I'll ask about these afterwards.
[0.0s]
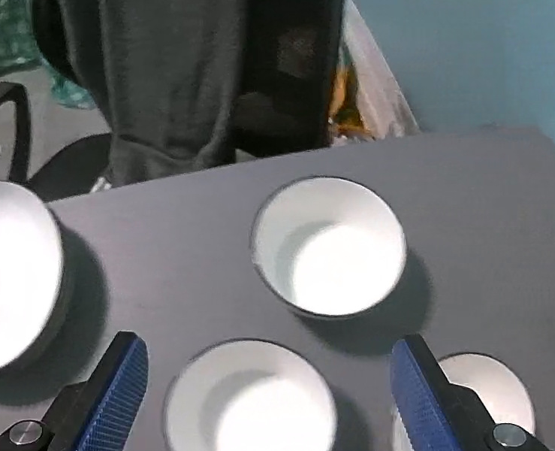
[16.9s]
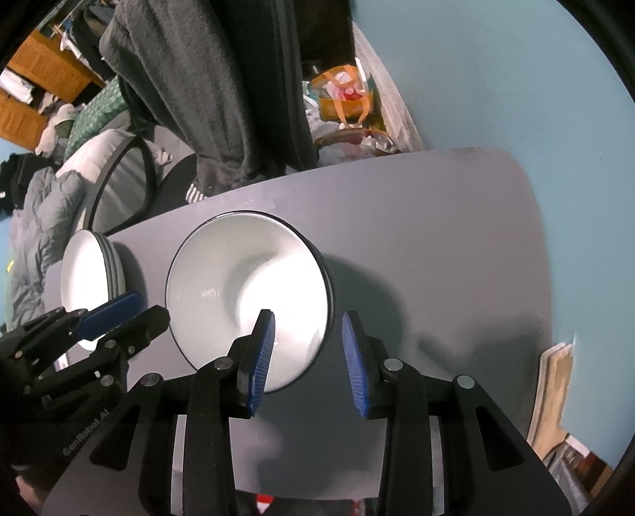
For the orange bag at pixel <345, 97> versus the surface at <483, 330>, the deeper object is the orange bag at pixel <345, 97>.
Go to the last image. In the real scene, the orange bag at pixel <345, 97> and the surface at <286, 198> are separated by 0.622 metres, point to point.
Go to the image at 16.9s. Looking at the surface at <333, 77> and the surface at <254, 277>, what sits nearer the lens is the surface at <254, 277>.
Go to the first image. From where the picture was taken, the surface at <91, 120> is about 1.255 metres away.
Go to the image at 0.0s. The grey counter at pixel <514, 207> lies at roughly 0.392 metres from the camera.
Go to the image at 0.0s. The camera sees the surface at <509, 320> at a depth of 0.347 metres.
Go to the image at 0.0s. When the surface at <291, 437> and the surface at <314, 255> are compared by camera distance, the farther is the surface at <314, 255>.
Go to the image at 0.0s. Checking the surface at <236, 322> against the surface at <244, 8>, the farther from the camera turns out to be the surface at <244, 8>.
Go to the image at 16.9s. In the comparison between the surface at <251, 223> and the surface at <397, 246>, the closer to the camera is the surface at <251, 223>.
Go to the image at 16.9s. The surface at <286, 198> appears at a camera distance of 0.225 metres.
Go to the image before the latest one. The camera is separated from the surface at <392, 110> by 0.838 metres.
